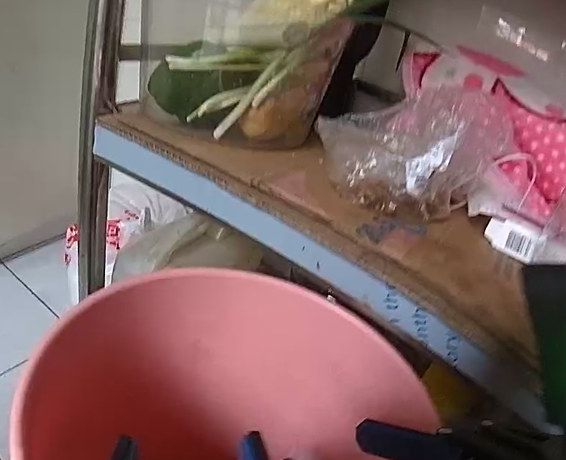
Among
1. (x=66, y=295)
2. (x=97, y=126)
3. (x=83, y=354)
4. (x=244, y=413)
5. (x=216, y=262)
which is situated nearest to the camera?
(x=83, y=354)

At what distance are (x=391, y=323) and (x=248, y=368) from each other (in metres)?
0.115

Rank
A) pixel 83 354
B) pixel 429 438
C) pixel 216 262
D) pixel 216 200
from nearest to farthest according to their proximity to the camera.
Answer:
pixel 429 438
pixel 83 354
pixel 216 200
pixel 216 262

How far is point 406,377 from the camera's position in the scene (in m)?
0.248

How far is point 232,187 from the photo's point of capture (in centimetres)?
36.0

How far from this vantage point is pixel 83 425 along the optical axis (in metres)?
0.206

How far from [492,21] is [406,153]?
37.8 centimetres

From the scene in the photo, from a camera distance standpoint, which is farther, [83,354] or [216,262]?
[216,262]

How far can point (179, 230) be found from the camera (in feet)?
1.738

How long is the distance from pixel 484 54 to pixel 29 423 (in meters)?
0.645

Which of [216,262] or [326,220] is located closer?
[326,220]

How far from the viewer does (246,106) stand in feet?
1.291

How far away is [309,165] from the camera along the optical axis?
421 mm

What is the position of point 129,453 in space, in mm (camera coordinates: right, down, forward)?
(-36, 53, 91)

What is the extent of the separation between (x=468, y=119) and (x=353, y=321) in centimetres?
17.4

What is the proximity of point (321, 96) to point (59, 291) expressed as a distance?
0.752m

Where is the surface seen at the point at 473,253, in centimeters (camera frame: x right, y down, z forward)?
(16.1, 1.2, 34.9)

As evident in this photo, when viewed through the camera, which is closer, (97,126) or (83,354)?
(83,354)

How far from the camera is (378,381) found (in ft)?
0.859

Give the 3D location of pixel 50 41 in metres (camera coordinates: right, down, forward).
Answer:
(-0.449, -0.425, 0.777)

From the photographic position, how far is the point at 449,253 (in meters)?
0.334

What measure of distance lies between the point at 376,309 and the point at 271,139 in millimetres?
192

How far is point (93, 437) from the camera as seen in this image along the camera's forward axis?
21.8 centimetres
